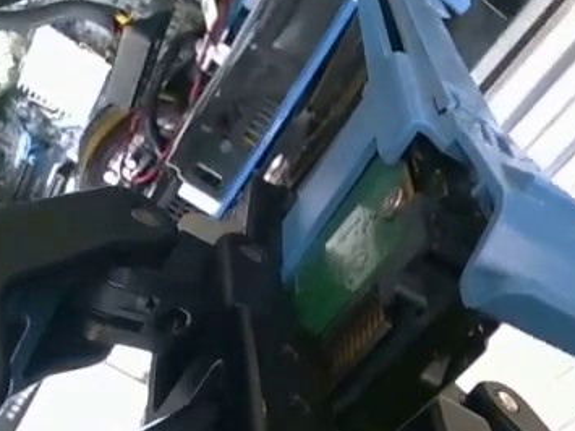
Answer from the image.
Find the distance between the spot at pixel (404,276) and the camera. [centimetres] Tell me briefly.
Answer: I'd estimate 9 centimeters.
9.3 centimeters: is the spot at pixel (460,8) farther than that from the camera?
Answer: Yes
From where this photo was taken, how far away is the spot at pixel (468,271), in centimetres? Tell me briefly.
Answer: 8 centimeters or so.
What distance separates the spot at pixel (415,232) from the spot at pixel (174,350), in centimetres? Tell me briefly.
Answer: 5 centimeters
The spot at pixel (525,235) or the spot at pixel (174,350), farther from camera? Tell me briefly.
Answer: The more distant is the spot at pixel (174,350).
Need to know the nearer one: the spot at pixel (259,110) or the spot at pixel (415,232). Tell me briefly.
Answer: That would be the spot at pixel (415,232).
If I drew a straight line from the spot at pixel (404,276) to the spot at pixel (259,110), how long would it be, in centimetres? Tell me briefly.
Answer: About 15 centimeters.
